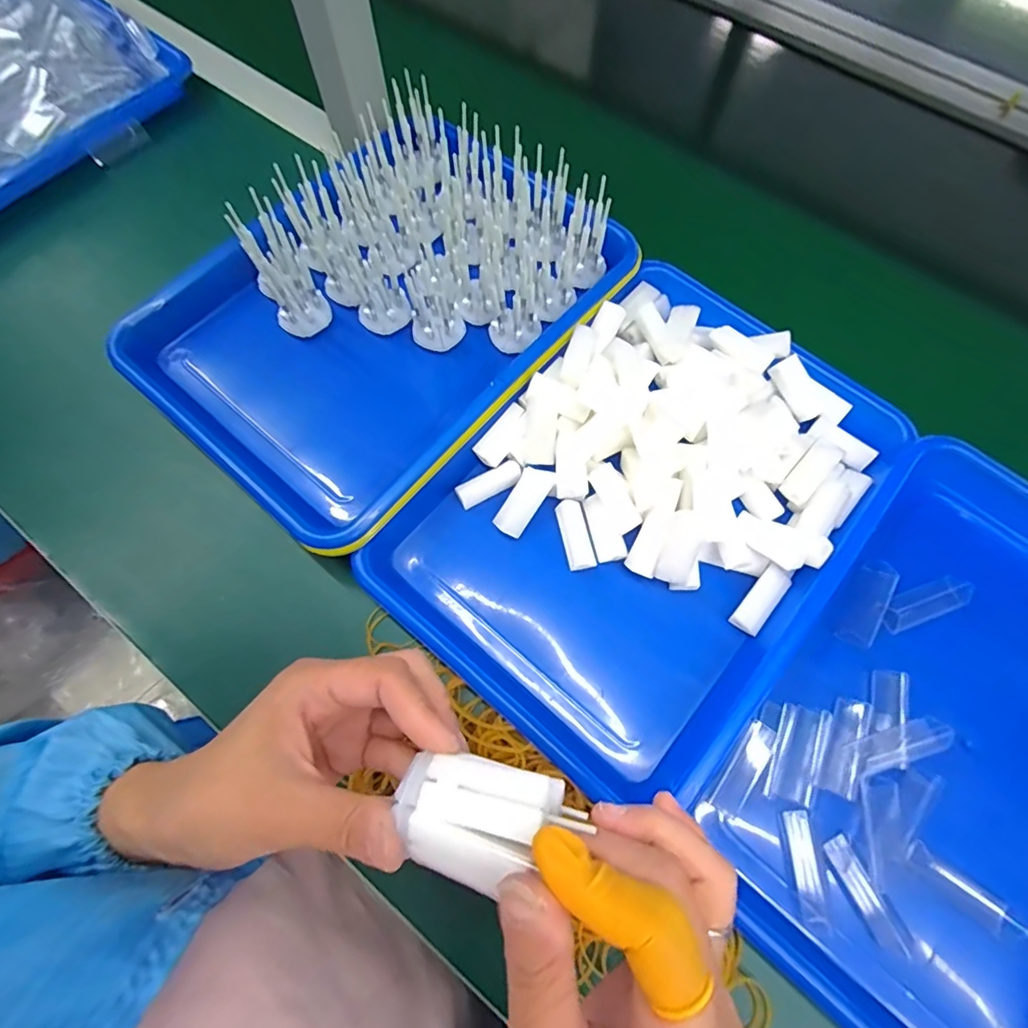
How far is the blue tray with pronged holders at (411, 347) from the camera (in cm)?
39.0
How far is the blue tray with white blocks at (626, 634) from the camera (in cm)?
35.4
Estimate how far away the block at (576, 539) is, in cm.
35.4
